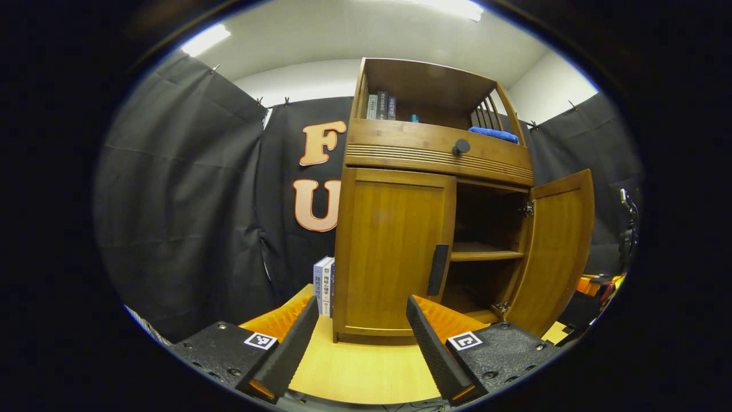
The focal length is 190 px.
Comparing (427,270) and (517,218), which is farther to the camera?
(517,218)

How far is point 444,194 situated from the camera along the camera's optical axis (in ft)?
1.378

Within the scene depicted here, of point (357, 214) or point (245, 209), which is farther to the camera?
point (245, 209)

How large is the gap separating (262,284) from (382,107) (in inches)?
51.41

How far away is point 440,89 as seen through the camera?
64.5 centimetres

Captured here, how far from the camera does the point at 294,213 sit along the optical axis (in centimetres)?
107.8

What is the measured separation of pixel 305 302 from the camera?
12.8cm

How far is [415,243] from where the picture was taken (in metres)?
0.423

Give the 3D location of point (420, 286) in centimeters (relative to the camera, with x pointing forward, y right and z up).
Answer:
(41.8, 14.4, -22.7)

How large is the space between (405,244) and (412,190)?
14.6cm

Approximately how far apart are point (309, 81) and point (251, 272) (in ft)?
5.362

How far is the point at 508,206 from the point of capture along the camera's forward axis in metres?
0.521

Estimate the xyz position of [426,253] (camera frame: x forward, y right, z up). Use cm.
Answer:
(41.9, 15.3, -12.3)

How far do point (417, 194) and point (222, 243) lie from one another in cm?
100.3

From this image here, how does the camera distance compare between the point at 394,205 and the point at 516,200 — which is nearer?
the point at 394,205

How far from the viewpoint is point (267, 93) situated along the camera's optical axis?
1.082 metres

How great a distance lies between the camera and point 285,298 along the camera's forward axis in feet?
3.585
